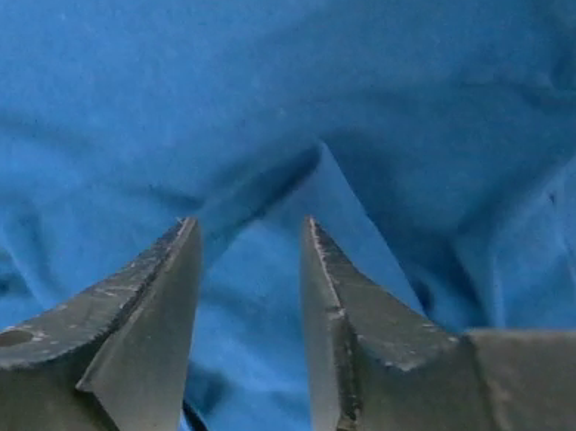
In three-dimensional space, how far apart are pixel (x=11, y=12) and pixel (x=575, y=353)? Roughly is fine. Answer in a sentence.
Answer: The distance is about 20 cm.
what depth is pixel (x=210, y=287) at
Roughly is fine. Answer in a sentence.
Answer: It's roughly 21 cm from the lens.
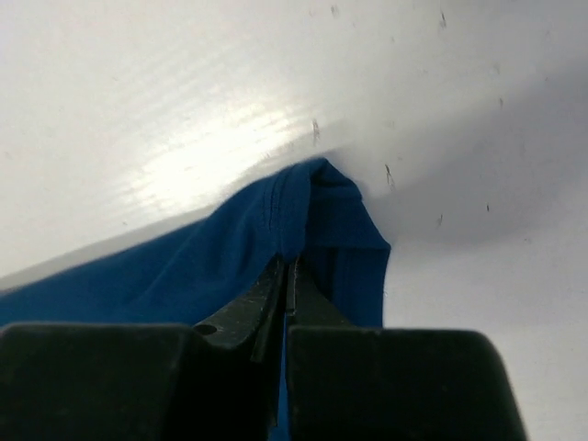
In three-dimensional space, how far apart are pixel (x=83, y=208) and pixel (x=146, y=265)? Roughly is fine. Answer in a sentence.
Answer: The distance is about 5 cm.
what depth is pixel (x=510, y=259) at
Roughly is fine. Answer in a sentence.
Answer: It's roughly 15 cm from the lens.
